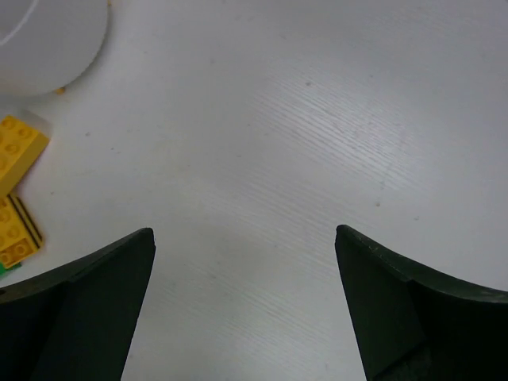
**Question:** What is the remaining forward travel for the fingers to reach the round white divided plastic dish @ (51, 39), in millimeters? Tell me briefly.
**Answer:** About 132 millimetres along the axis.

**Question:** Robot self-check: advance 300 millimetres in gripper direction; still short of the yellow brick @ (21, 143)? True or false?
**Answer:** false

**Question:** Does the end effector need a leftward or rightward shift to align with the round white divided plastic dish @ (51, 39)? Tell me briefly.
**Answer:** Left for the round white divided plastic dish @ (51, 39).

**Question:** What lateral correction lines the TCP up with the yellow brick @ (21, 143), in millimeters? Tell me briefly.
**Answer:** 192 millimetres left to line up with the yellow brick @ (21, 143).

